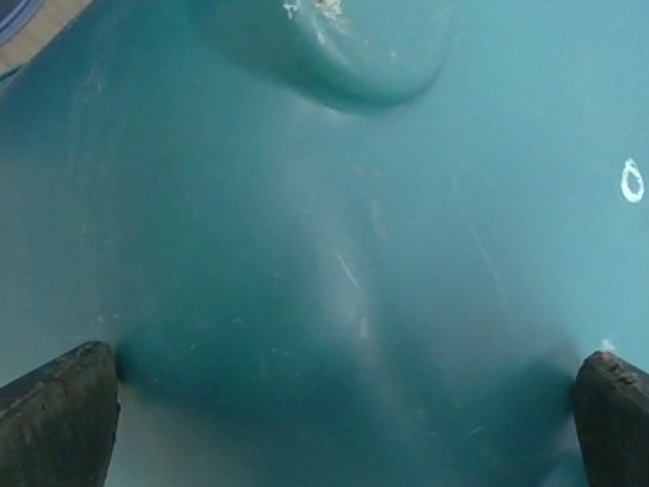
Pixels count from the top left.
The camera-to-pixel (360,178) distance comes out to 0.12 metres.
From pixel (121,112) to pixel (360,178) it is 0.04 metres.
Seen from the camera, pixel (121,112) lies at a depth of 0.13 metres.
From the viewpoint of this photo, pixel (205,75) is 0.12 metres away.
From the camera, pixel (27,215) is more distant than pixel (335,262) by 0.04 metres.
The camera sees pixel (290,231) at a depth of 0.12 metres.
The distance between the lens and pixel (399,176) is 0.13 metres.
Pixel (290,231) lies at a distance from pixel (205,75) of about 0.03 metres.
